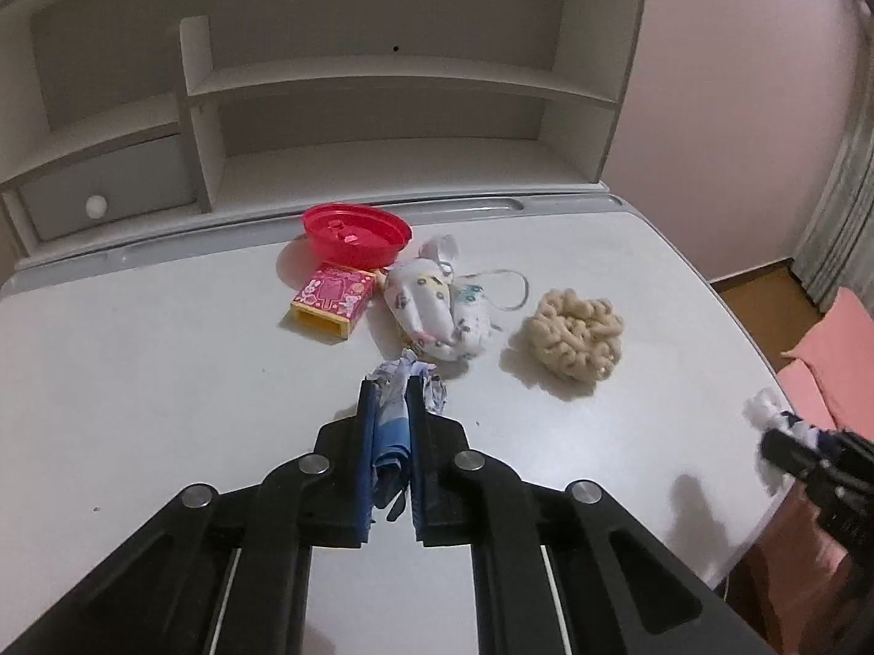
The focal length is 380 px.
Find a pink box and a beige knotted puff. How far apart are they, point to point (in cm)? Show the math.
Pink box: at (332, 301), depth ≈ 24.5 cm
Beige knotted puff: at (574, 341), depth ≈ 21.4 cm
Gap across the image ≈ 15.4 cm
Depth gap = 24.5 − 21.4 = 3.1 cm
Straight-line distance = √(gap across the image² + depth gap²) = √(15.4² + 3.1²) = 15.7 cm
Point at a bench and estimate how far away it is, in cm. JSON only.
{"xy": [139, 378], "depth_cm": 21.1}
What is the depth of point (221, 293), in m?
0.270
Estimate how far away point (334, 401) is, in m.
0.214
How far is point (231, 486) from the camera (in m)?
0.171
